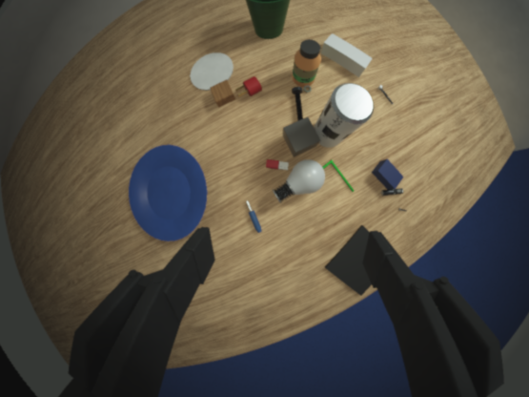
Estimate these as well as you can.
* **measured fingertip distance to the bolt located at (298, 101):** 27.5 cm
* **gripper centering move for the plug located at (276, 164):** left 2.2 cm, then up 0.6 cm
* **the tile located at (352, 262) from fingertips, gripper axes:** right 10.7 cm, then down 15.6 cm, then forward 16.9 cm
